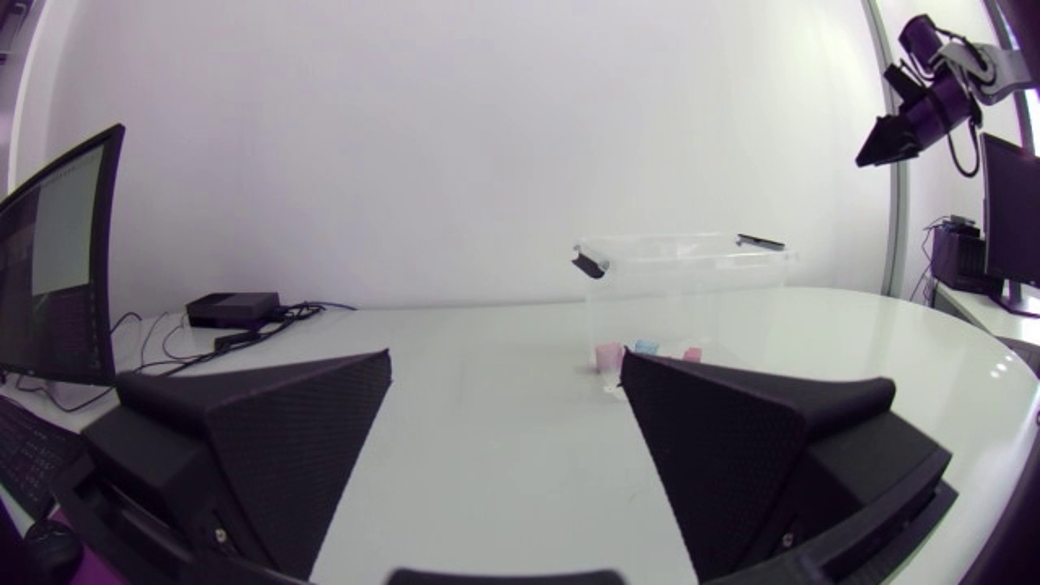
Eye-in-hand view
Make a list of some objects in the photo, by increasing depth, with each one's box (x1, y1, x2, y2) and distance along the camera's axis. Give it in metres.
- clear plastic storage box: [574, 234, 796, 387]; 0.381 m
- pink block: [595, 343, 624, 372]; 0.422 m
- black cable: [161, 302, 325, 377]; 0.742 m

